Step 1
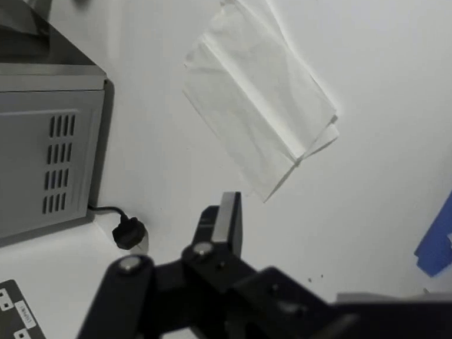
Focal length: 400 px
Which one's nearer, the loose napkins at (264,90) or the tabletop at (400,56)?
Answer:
the tabletop
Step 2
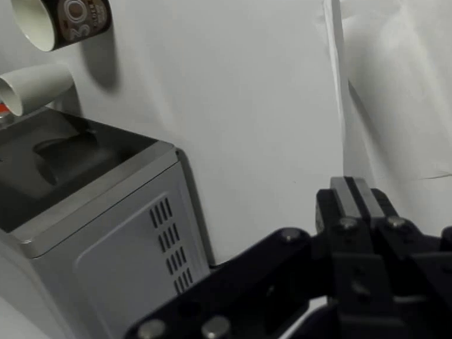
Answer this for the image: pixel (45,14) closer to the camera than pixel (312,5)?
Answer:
no
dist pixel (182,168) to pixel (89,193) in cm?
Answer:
about 16.6 centimetres
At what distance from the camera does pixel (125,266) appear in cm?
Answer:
about 58.8 centimetres
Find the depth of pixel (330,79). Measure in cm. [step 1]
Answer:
about 37.5 centimetres
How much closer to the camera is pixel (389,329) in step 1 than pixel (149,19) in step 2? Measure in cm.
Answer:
45.7 centimetres
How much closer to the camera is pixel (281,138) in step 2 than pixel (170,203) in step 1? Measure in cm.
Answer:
12.0 centimetres
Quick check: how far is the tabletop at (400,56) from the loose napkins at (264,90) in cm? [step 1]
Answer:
about 15.4 centimetres
